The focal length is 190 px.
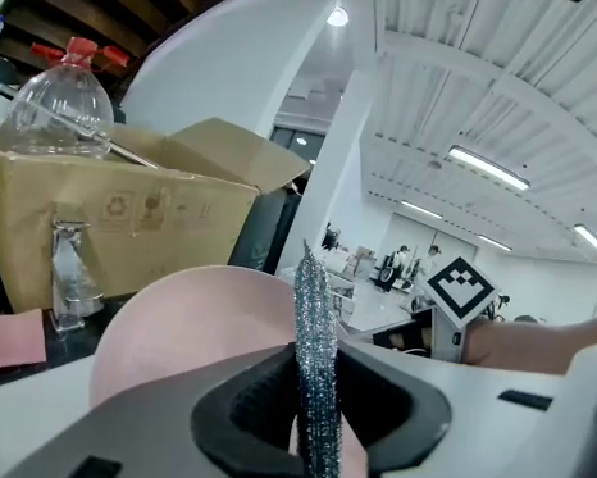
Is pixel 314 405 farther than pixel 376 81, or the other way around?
pixel 376 81

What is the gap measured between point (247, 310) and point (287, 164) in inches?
22.68

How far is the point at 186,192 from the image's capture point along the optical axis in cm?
34.2

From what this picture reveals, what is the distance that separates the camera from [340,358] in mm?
86

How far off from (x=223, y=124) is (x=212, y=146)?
0.199 metres

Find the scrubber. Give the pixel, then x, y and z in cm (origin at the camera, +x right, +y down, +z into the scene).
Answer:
(315, 387), at (0.7, 7.2, 7.9)

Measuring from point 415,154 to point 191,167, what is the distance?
11.086 feet

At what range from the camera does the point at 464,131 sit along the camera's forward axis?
1.741 metres

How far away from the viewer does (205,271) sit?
188mm

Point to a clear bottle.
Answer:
[58, 119]

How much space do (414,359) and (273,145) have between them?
80.1 centimetres

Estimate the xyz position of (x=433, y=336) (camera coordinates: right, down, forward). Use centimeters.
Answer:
(12.2, 8.9, 14.0)

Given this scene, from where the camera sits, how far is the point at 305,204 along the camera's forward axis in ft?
5.193

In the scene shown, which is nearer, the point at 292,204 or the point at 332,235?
the point at 292,204

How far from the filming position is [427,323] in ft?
0.520

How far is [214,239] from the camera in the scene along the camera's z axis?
48.1 centimetres

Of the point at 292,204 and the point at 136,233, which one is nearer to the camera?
the point at 136,233

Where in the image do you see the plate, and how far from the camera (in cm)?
(187, 329), 15.4 cm

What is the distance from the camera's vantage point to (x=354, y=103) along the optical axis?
1489 mm

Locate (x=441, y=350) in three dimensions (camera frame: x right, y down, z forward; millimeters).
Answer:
(126, 100, 131)
